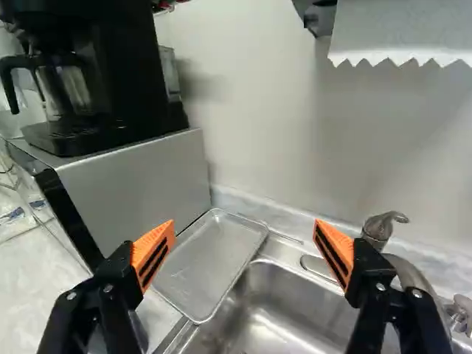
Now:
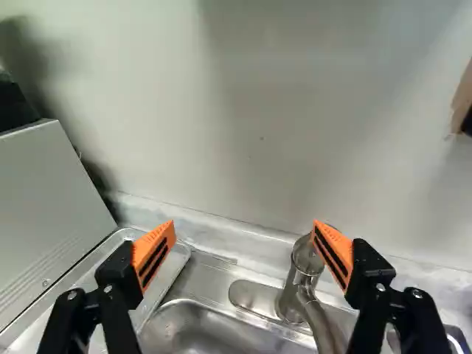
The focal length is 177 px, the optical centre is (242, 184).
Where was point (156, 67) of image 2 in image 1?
[274, 99]
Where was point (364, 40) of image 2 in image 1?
[424, 89]
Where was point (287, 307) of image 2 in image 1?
hidden
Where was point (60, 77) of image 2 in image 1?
[199, 101]
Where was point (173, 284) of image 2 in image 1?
[257, 250]
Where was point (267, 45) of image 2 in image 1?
[357, 89]
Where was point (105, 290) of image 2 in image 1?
on the gripper
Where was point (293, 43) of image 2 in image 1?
[375, 89]
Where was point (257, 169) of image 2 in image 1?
[334, 169]
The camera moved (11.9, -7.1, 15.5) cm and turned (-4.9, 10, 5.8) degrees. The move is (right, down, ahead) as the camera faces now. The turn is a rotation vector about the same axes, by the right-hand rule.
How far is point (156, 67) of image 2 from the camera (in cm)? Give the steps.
Match in image 1: (274, 99)
Lens distortion: small
Without the rotation = (274, 99) rotated by (4.9, -10, -5.8) degrees = (234, 79)
Shift in x = 234 - 156 = 78 px
Pixels from centre = 234 - 242 = -8 px
Depth = (focal length · move right - pixels from centre · move ahead) / shift = (177 · 11.9 - (-8) · 15.5) / 78 = (2106.3 - (-124)) / 78 = 2230.3 / 78 = 28.6 cm
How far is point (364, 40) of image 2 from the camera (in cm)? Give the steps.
Match in image 1: (424, 89)
Lens distortion: too large to triangulate
Depth ≈ 19.5 cm
